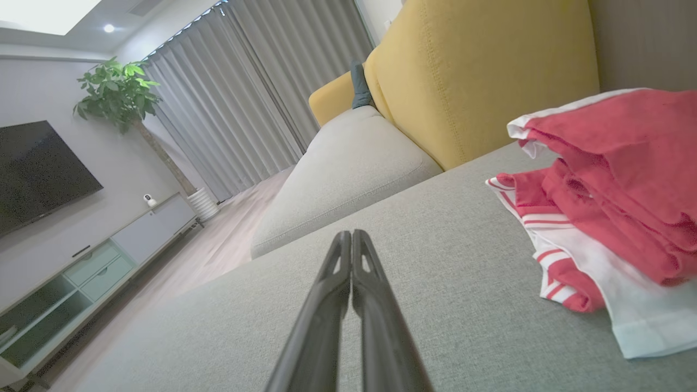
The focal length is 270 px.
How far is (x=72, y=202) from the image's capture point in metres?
2.14

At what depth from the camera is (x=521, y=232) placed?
0.790 feet

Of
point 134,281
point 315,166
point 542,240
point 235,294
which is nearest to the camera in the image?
point 542,240

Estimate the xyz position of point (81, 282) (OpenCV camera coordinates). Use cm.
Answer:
(-186.6, 45.1, 179.1)

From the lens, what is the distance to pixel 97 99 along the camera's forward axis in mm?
2640

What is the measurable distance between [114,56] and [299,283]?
4681mm

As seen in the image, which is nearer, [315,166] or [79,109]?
[315,166]

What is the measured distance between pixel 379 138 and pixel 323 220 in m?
0.45

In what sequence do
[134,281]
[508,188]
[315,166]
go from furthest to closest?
[134,281] → [315,166] → [508,188]

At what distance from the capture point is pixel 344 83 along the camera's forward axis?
8.547ft

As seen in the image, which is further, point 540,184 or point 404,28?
point 404,28

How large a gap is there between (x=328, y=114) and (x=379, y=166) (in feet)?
7.59

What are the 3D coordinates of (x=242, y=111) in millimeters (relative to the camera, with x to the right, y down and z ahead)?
(-1449, -1448, 3623)

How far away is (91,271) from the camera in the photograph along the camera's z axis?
1879 millimetres

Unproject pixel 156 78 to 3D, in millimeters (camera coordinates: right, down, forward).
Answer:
(-2536, -1833, 3438)

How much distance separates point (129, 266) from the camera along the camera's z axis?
2.15 metres

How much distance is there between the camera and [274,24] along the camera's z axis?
3206 millimetres

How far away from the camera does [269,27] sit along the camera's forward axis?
321.9cm

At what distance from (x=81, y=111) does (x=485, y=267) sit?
3795mm

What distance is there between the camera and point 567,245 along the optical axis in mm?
191

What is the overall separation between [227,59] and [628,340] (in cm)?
419.2

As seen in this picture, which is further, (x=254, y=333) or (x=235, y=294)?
(x=235, y=294)

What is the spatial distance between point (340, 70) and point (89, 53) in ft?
9.71
